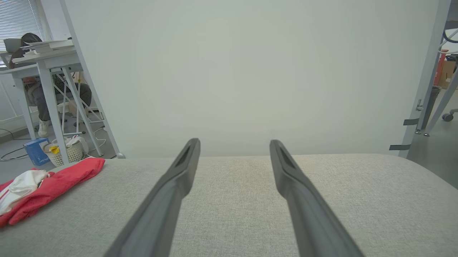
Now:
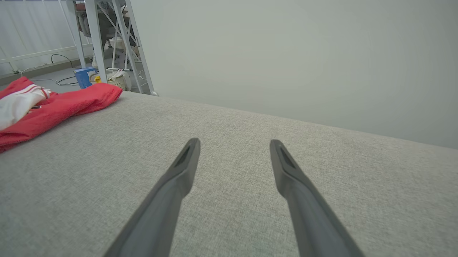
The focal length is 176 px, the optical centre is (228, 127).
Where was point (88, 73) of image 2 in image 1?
[41, 144]
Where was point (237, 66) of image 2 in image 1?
[187, 125]
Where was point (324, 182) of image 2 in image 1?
[234, 186]
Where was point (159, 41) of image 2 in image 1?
[122, 114]
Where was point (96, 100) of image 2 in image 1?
[92, 170]
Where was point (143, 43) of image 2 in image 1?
[108, 116]
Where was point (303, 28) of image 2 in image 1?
[223, 98]
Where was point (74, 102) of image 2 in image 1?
[77, 176]
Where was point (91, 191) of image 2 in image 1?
[116, 221]
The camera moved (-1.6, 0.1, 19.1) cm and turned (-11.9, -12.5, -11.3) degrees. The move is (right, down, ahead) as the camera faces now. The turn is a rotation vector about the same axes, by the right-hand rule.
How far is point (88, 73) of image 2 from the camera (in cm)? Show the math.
In image 1: (41, 144)
Lens distortion: too large to triangulate
Estimated depth: about 127.9 cm
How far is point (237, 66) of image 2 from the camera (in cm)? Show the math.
In image 1: (187, 125)
Lens distortion: small
Without the rotation = (187, 125) rotated by (11.9, 12.5, 11.3) degrees = (230, 84)
Parallax in y = 84 - 66 = 18 px
Pixels from centre = 84 - 127 = -43 px
Depth = (focal length * move down - pixels from centre * move ahead) / parallax = (176 * 0.1 - (-43) * 19.1) / 18 = (17.6 - (-821.3)) / 18 = 838.9 / 18 = 46.6 cm
